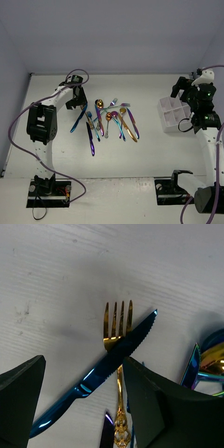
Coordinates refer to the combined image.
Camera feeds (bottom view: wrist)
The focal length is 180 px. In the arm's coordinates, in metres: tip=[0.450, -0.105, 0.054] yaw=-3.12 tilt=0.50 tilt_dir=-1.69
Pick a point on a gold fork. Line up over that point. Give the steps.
Gold fork: at (112, 342)
Spot straight below the gripper: (82, 343)
Error right in the image: about 0.028 m
Error up in the image: about 0.002 m
Image right, in the arm's axes = (cos(yaw), sin(yaw)) = (cos(-3.12), sin(-3.12)) = (-1.000, -0.022)
Image up, in the arm's axes = (-sin(yaw), cos(yaw)) = (0.022, -1.000)
Move = error right * image right + error up * image up = 0.028 * (-1.000, -0.022) + 0.002 * (0.022, -1.000) = (-0.028, -0.003) m
Target = tip + move = (0.450, -0.105) + (-0.028, -0.003) = (0.422, -0.108) m
Length of the move = sqrt((-0.028)^2 + (-0.003)^2) = 0.028 m
Lined up before moving (within 0.02 m)? 0.028 >= 0.02, so no
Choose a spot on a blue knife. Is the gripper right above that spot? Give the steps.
Blue knife: at (101, 368)
Spot straight below the gripper: (82, 343)
Error right in the image: about 0.018 m
Error up in the image: about -0.026 m
Image right, in the arm's axes = (cos(yaw), sin(yaw)) = (cos(-3.12), sin(-3.12)) = (-1.000, -0.022)
Image up, in the arm's axes = (-sin(yaw), cos(yaw)) = (0.022, -1.000)
Move = error right * image right + error up * image up = 0.018 * (-1.000, -0.022) + (-0.026) * (0.022, -1.000) = (-0.019, 0.026) m
Target = tip + move = (0.450, -0.105) + (-0.019, 0.026) = (0.431, -0.079) m
Length of the move = sqrt((-0.019)^2 + 0.026^2) = 0.032 m
Lined up (within 0.02 m)? 0.032 >= 0.02, so no
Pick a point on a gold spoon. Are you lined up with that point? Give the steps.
Gold spoon: at (223, 352)
Spot straight below the gripper: (82, 343)
Error right in the image: about 0.124 m
Error up in the image: about 0.000 m
Image right, in the arm's axes = (cos(yaw), sin(yaw)) = (cos(-3.12), sin(-3.12)) = (-1.000, -0.022)
Image up, in the arm's axes = (-sin(yaw), cos(yaw)) = (0.022, -1.000)
Move = error right * image right + error up * image up = 0.124 * (-1.000, -0.022) + 0.000 * (0.022, -1.000) = (-0.124, -0.003) m
Target = tip + move = (0.450, -0.105) + (-0.124, -0.003) = (0.326, -0.108) m
Length of the move = sqrt((-0.124)^2 + (-0.003)^2) = 0.124 m
Lined up (within 0.02 m)? 0.124 >= 0.02, so no
